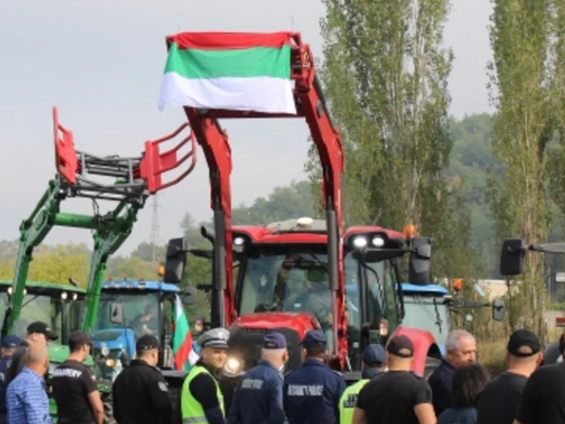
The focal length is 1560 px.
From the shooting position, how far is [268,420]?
12047mm

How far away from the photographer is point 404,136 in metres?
41.7

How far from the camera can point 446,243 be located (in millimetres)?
42951

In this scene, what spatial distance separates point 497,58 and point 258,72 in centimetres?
2853

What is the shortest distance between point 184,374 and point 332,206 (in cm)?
235

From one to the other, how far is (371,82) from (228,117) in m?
25.5

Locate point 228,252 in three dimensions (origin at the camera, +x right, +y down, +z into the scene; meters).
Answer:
(-0.59, 0.45, 16.93)

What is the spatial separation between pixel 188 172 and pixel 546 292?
19219mm

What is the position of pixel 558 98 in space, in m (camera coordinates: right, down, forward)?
(6.83, -2.81, 38.83)

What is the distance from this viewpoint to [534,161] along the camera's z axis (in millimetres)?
41436

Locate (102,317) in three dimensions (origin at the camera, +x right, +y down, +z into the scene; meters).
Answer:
(-2.85, 1.66, 24.58)

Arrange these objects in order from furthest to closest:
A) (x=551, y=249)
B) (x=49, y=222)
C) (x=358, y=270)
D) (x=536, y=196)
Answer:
1. (x=536, y=196)
2. (x=49, y=222)
3. (x=358, y=270)
4. (x=551, y=249)

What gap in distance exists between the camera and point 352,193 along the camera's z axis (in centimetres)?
4191

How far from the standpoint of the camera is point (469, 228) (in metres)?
44.0

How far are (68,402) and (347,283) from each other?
4.84 meters

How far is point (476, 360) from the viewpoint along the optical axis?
10.6 metres

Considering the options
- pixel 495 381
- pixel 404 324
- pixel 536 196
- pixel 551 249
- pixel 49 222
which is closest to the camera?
pixel 495 381

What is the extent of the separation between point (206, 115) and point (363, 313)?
2858mm

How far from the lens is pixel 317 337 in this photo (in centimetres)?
1211

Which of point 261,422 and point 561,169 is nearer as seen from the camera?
point 261,422

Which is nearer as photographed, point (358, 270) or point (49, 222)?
point (358, 270)

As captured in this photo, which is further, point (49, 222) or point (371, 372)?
point (49, 222)

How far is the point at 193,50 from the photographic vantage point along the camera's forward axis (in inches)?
631
